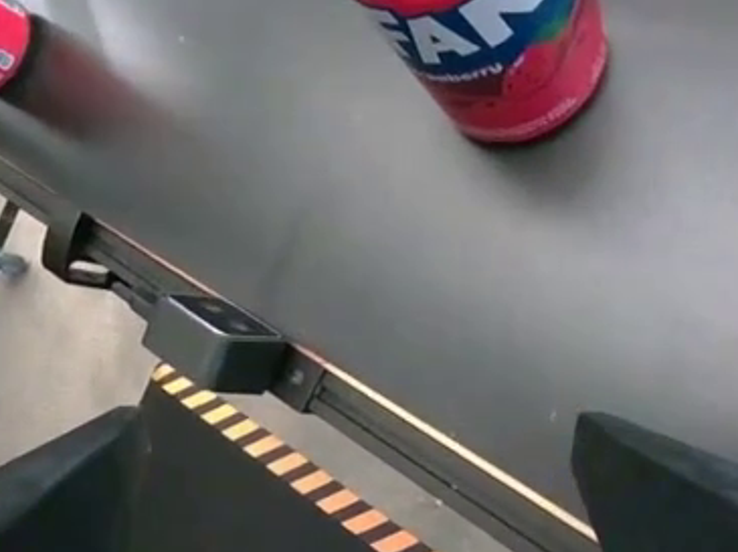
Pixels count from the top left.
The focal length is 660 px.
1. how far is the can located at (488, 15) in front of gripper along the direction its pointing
4.1 in.
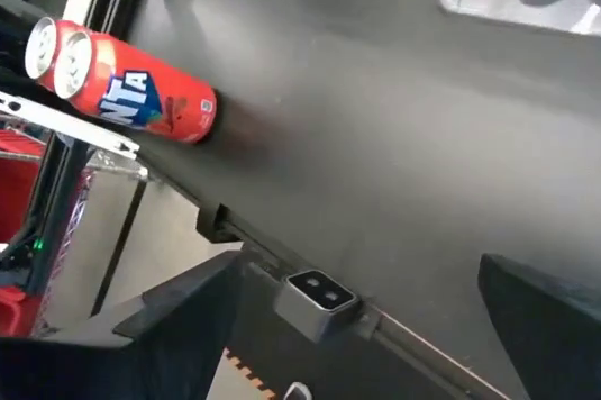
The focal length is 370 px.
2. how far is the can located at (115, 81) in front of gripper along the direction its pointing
7.8 in.
